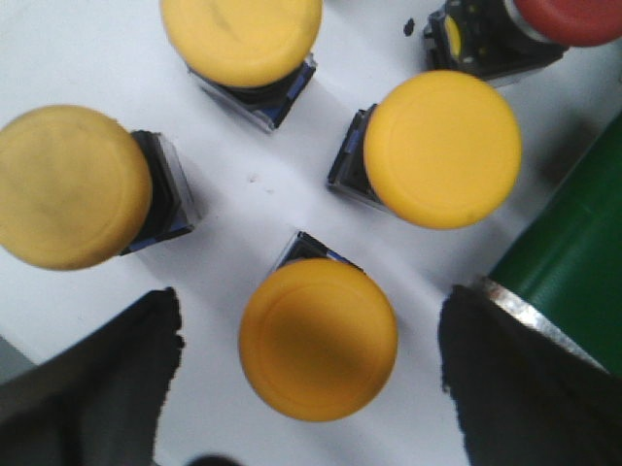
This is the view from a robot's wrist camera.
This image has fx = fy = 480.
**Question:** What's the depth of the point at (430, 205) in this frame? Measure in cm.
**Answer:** 11.4 centimetres

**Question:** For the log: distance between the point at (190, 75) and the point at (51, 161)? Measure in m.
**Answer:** 0.082 metres

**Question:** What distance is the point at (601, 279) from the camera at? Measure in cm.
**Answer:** 12.2 centimetres

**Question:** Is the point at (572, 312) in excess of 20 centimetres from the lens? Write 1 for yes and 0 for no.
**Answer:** 0

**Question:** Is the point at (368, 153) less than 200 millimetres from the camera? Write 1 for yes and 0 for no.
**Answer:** 1

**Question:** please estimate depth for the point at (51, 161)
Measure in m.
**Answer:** 0.108 metres

